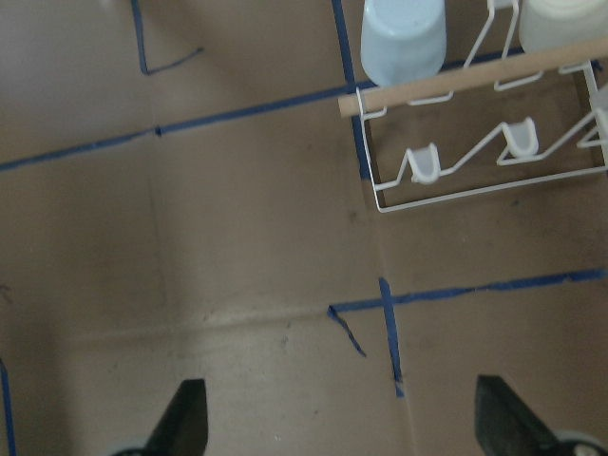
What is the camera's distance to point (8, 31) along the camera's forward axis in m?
0.578

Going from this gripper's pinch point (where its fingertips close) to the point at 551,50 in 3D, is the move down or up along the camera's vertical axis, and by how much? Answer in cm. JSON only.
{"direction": "up", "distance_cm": 17.3}

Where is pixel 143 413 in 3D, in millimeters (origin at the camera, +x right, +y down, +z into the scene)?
(-191, 219, 520)

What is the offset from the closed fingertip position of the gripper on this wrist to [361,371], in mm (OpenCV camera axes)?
(48, 97, 315)

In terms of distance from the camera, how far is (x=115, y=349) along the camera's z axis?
530 mm

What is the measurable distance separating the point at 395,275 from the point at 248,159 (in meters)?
0.210

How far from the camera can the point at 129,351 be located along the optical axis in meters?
0.526

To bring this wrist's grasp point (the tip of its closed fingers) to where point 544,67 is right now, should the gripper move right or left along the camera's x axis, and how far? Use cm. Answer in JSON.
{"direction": "right", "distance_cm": 14.5}

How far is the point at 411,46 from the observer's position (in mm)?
333

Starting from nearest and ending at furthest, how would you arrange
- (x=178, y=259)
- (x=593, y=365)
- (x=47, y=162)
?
1. (x=593, y=365)
2. (x=178, y=259)
3. (x=47, y=162)

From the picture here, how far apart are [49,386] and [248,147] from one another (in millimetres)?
384

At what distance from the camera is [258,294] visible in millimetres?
499

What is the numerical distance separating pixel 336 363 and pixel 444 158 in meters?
0.248

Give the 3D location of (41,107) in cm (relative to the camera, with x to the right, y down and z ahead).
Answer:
(-33.9, -15.4, 56.3)

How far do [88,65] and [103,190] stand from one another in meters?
0.161

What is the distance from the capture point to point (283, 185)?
49.9cm

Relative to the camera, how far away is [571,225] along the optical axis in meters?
0.441

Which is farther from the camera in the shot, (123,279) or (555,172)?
(123,279)

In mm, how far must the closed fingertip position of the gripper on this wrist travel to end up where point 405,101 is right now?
212

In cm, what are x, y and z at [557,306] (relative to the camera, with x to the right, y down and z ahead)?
(25.1, 7.8, 44.1)

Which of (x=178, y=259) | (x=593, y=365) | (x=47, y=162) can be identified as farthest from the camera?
(x=47, y=162)

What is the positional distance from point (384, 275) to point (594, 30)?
28.0cm

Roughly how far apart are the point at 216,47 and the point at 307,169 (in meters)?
0.184

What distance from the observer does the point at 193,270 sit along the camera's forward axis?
1.690 ft

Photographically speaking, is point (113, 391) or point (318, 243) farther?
point (113, 391)

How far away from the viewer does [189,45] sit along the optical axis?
528 millimetres
